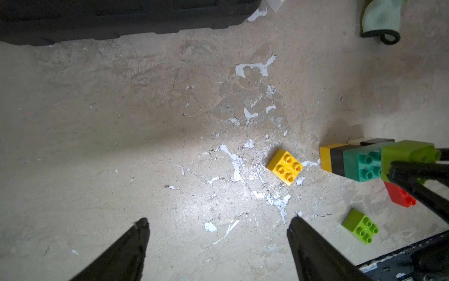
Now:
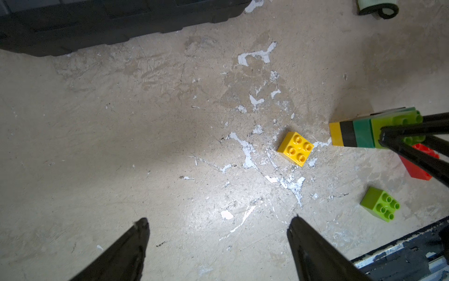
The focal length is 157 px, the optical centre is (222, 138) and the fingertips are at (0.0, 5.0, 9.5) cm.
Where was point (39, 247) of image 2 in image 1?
[8, 248]
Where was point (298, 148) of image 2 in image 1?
[287, 167]
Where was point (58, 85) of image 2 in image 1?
[37, 77]
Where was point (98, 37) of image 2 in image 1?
[85, 32]
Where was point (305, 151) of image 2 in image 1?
[294, 171]
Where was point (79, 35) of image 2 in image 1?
[62, 28]
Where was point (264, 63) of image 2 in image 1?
[262, 76]
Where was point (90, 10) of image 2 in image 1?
[74, 5]
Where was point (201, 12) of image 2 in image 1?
[200, 18]
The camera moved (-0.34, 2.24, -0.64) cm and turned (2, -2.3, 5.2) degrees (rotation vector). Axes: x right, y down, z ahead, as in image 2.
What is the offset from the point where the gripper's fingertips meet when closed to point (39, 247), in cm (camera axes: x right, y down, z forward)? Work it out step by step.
Match in image 1: (8, 248)
Lens distortion: small
Without the rotation = (8, 248) rotated by (-2, 2.3, -5.2) degrees = (30, 269)
Disparity in y = 269 - 247 = 22 px
Pixels from centre = 269 - 138 = 131 px
Depth = (focal length * move down - pixels from centre * move ahead) / disparity = (157 * 2.24 - 131 * (-0.64)) / 22 = (351.68 - (-83.84)) / 22 = 435.52 / 22 = 19.8 cm
Right of the camera ~ -23.1 cm
Down from the camera ~ 12.9 cm
Offset = (right, down, depth) - fingertips = (-23.1, 12.9, 19.8) - (0.0, 5.0, 9.5) = (-23.1, 7.9, 10.3) cm
Would the fingertips close on that exact spot? no
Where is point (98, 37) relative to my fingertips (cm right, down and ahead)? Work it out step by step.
Match in image 1: (85, 32)
Lens distortion: small
Without the rotation = (85, 32) rotated by (-2, 2.3, -5.2) degrees = (90, 55)
Disparity in y = 55 - 37 = 18 px
Pixels from centre = 55 - 138 = -83 px
Depth = (focal length * move down - pixels from centre * move ahead) / disparity = (157 * 2.24 - (-83) * (-0.64)) / 18 = (351.68 - 53.12) / 18 = 298.56 / 18 = 16.6 cm
Right of the camera ~ -13.1 cm
Down from the camera ~ -9.9 cm
Offset = (right, down, depth) - fingertips = (-13.1, -9.9, 16.6) - (0.0, 5.0, 9.5) = (-13.1, -14.9, 7.1) cm
Would the fingertips close on that exact spot? no
